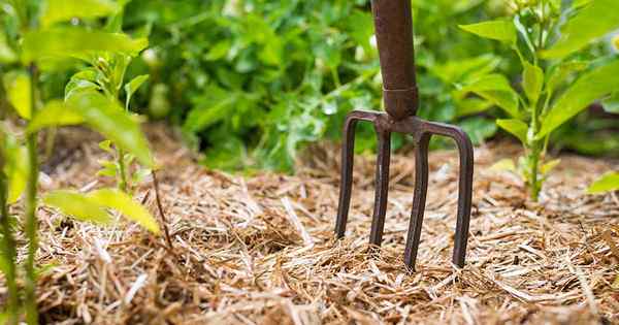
<question>Compute the depth of the fork prong at pixel (x=418, y=200) in camera coordinates.</question>
<answer>1310 mm</answer>
<question>Compute the depth of the spot at pixel (x=608, y=75) in camera coordinates.</question>
<answer>1140 mm</answer>
<question>Compute the depth of the spot at pixel (x=101, y=275) in camera coordinates.</question>
<answer>1135 mm</answer>
<question>Compute the depth of the spot at pixel (x=76, y=3) in camera coordinates.</question>
<answer>1029 mm</answer>
<question>Compute the depth of the spot at pixel (x=103, y=60) in camera coordinates.</question>
<answer>1384 mm</answer>
<question>Give the 3D distance separating the fork prong at pixel (x=418, y=200) and the spot at pixel (x=103, y=60).</question>
<answer>488 mm</answer>
